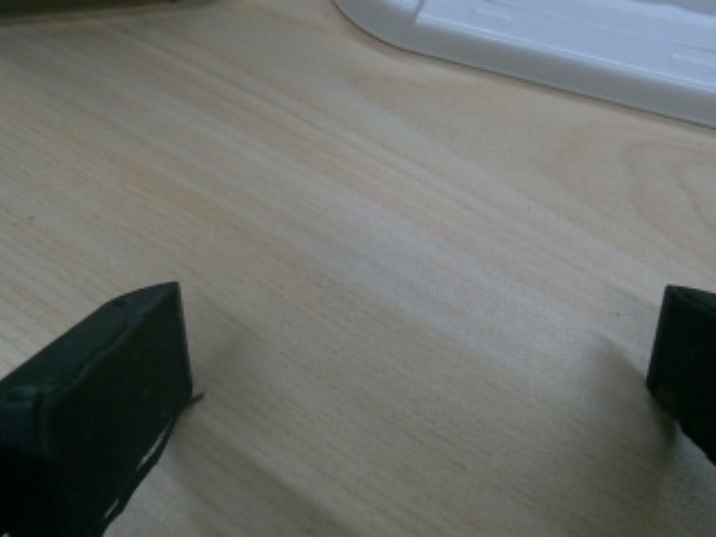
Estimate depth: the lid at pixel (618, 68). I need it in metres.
0.124 metres
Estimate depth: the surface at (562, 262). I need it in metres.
0.108 metres
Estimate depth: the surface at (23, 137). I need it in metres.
0.130 metres
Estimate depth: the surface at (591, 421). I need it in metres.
0.093 metres
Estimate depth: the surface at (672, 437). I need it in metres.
0.091 metres
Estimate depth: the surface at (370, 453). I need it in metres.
0.092 metres
